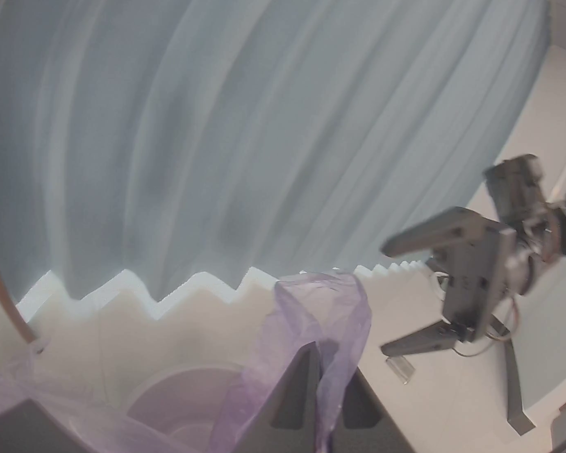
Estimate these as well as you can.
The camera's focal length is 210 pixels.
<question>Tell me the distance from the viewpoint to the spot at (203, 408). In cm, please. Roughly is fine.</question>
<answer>28 centimetres</answer>
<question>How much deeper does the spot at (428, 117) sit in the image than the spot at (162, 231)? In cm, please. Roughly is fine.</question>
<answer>15 centimetres</answer>
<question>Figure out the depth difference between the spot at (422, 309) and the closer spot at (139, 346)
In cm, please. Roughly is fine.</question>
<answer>64 centimetres</answer>
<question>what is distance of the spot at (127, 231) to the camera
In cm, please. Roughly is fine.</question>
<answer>45 centimetres</answer>
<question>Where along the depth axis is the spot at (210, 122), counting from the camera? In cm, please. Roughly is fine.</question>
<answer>33 centimetres</answer>
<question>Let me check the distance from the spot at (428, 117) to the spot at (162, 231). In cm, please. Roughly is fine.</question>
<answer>81 centimetres</answer>
